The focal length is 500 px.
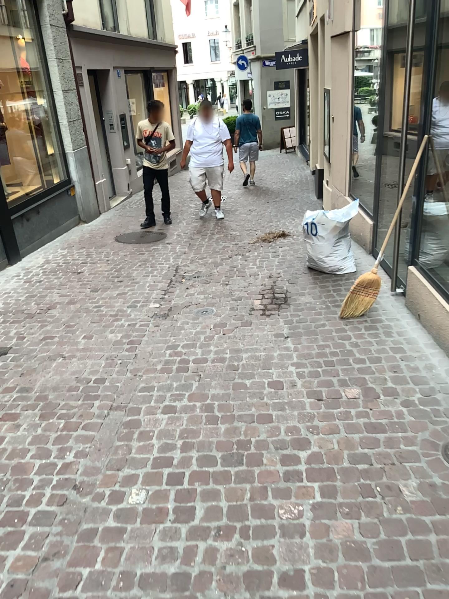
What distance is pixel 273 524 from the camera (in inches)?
77.5

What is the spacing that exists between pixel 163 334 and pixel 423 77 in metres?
2.55

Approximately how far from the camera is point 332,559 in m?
1.79

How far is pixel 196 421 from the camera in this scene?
8.75 ft

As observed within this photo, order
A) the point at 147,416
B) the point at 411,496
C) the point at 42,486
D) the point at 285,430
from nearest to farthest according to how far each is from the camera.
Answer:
the point at 411,496
the point at 42,486
the point at 285,430
the point at 147,416

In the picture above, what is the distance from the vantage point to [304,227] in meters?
4.65

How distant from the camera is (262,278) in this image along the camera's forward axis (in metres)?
4.75

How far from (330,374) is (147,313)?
5.78 ft

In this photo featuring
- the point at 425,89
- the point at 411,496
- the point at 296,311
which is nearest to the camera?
the point at 411,496

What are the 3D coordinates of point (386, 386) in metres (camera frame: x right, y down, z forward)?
(0.92, 0.53, 2.82)

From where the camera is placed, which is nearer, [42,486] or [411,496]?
[411,496]

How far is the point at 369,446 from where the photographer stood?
2352 millimetres

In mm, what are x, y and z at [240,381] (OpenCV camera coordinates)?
(105, 534, 3016)

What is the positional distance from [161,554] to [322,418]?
108cm

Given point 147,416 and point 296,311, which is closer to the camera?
point 147,416

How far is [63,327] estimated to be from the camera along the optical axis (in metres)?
4.01

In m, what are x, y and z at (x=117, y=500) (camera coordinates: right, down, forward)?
(-0.46, 0.90, 2.16)

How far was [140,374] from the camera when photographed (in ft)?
10.5

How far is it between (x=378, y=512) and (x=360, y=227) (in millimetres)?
3090

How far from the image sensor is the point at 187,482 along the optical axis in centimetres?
223

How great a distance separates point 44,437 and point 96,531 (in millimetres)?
770

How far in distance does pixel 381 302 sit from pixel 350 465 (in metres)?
1.95

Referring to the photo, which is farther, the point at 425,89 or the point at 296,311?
the point at 296,311
